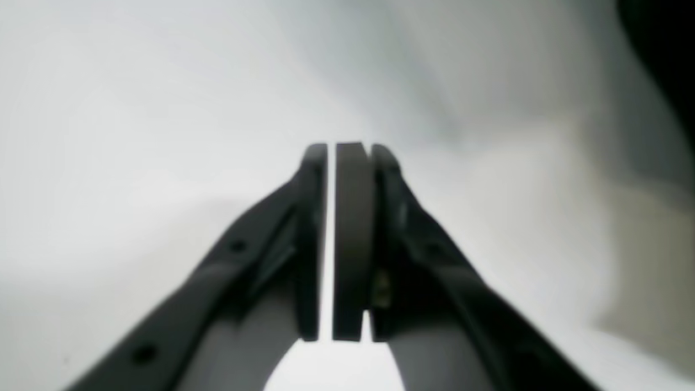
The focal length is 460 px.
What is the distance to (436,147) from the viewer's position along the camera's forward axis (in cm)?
15.8

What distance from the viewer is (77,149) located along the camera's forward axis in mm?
187

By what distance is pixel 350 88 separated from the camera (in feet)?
0.524

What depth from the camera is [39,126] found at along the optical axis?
18.9 cm

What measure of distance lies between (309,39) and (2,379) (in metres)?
0.223

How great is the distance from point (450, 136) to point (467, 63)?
0.078 feet

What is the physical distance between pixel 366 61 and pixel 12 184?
163mm

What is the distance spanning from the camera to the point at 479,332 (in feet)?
0.215

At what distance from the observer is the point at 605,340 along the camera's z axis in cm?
15.8

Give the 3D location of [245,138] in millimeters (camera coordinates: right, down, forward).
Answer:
(-38, -21, 171)

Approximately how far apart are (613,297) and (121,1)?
0.206m

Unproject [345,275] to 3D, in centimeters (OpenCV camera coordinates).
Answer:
(0.0, 1.7, 9.5)

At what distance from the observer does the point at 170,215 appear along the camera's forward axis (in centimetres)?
18.4

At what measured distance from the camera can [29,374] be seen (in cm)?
21.7

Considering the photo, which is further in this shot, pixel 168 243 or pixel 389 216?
pixel 168 243

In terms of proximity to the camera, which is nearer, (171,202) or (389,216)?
(389,216)

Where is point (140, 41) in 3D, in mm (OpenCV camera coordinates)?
(-78, -58, 173)

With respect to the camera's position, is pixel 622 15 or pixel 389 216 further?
pixel 622 15

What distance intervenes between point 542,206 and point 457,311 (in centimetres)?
9.9

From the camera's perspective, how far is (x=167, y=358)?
60 mm

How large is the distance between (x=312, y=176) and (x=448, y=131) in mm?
72
